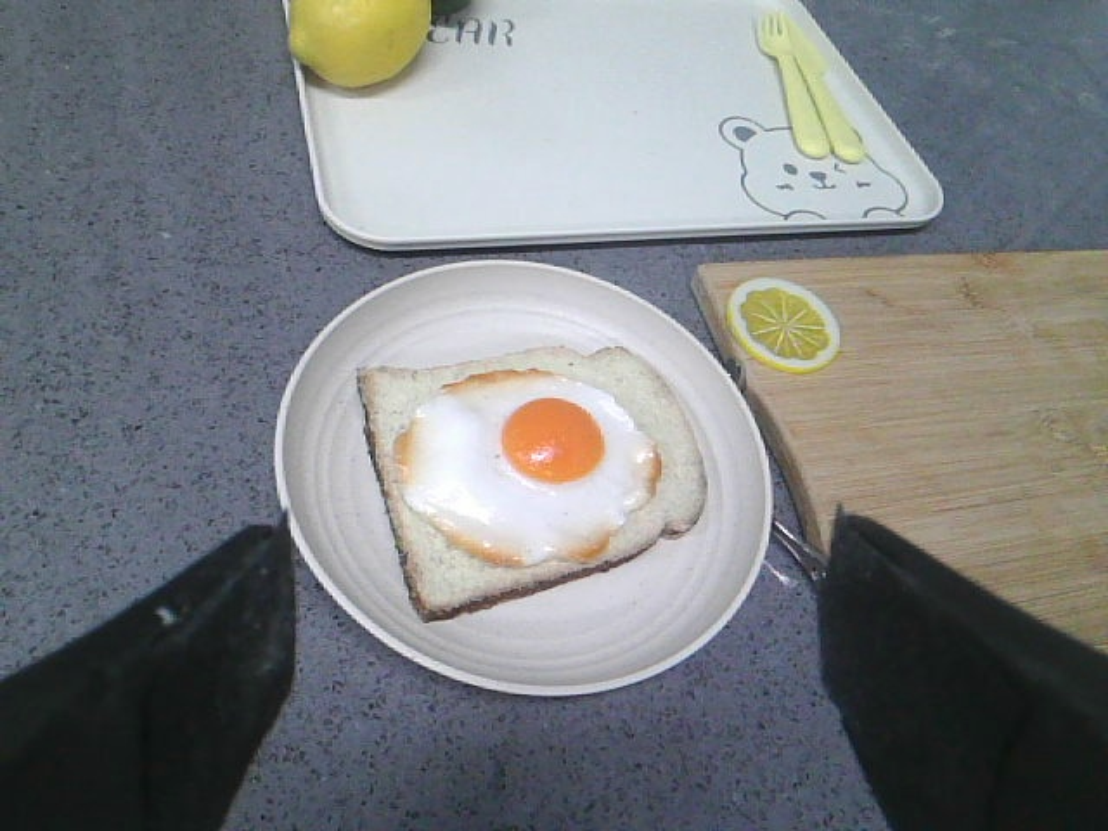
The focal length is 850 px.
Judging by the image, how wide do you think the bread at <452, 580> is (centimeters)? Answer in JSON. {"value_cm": 13.5}
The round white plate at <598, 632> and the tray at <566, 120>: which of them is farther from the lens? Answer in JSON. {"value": "tray"}
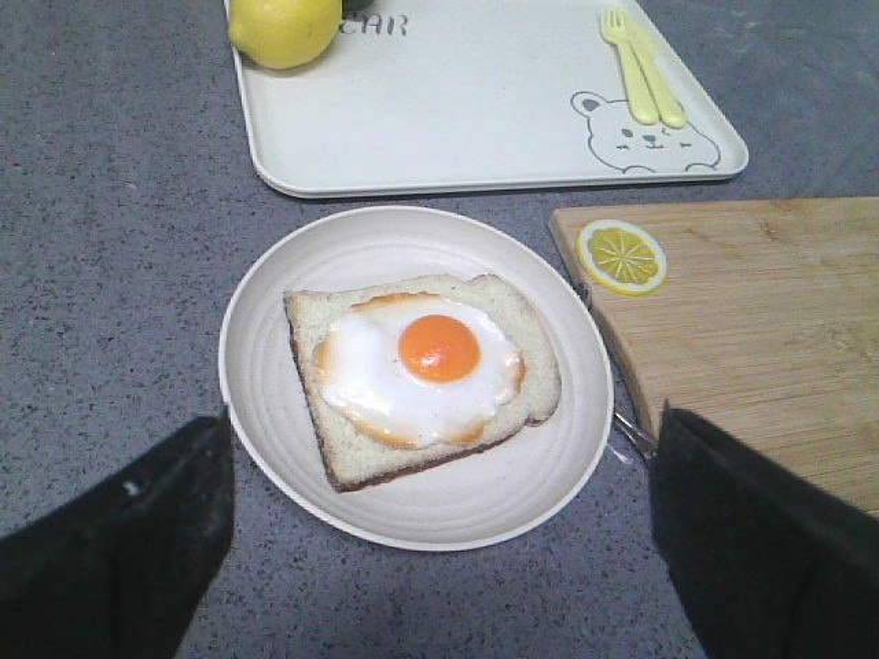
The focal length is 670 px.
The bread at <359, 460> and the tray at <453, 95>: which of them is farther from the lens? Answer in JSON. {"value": "tray"}
